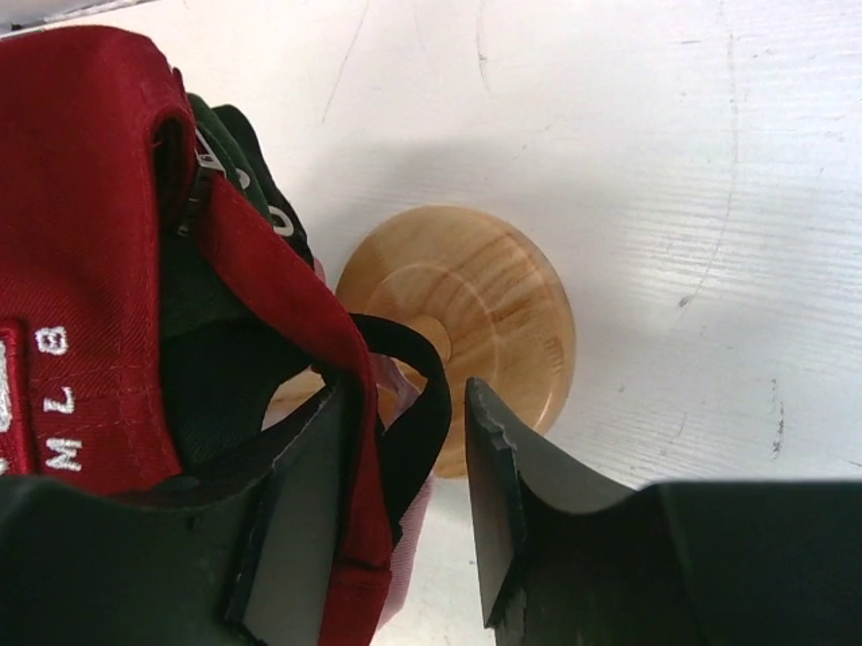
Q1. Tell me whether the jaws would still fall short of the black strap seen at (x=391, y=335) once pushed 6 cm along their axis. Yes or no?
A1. no

